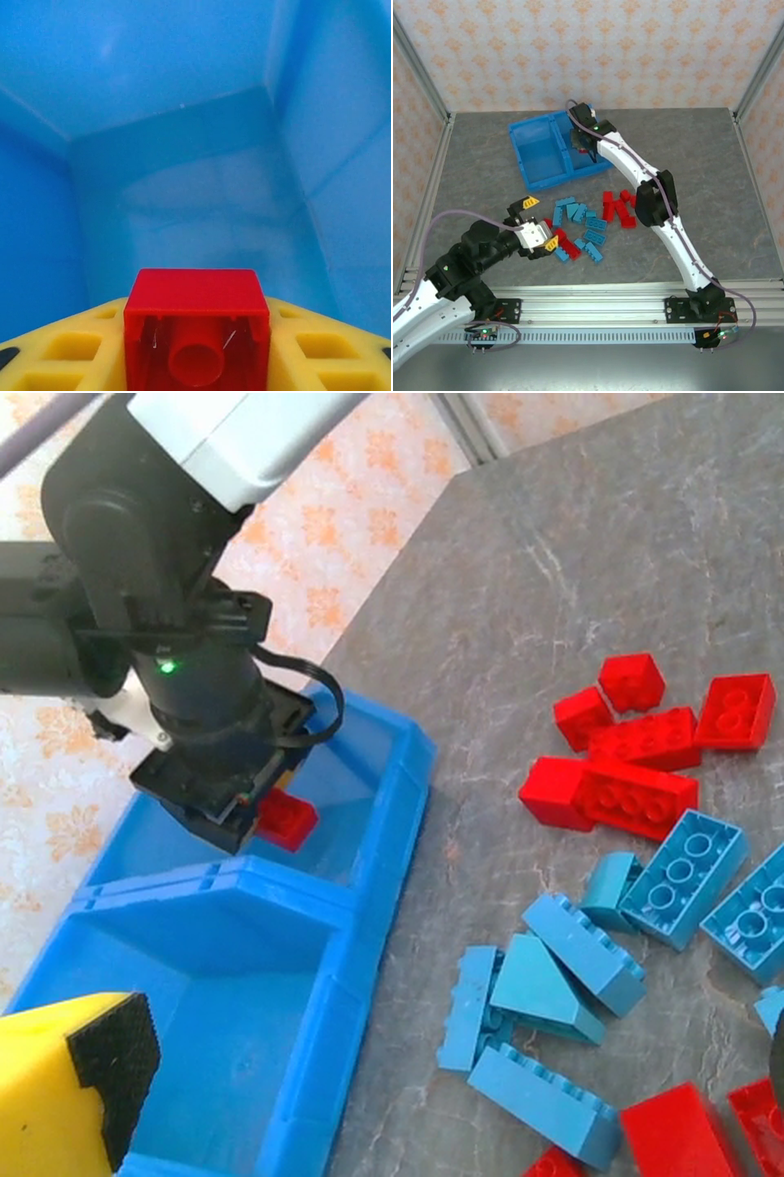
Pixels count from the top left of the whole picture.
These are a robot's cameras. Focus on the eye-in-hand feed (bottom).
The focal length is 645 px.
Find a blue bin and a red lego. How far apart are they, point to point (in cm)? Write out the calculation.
Blue bin: at (382, 867), depth ≈ 40.5 cm
Red lego: at (284, 821), depth ≈ 44.9 cm
Offset across the image ≈ 7.8 cm
Depth offset = 44.9 - 40.5 = 4.4 cm
Total distance = sqrt(offset across the image^2 + depth offset^2) = sqrt(7.8^2 + 4.4^2) = 9.0 cm
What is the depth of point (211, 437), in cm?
22.9
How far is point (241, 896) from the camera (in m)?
0.364
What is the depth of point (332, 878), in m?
0.495
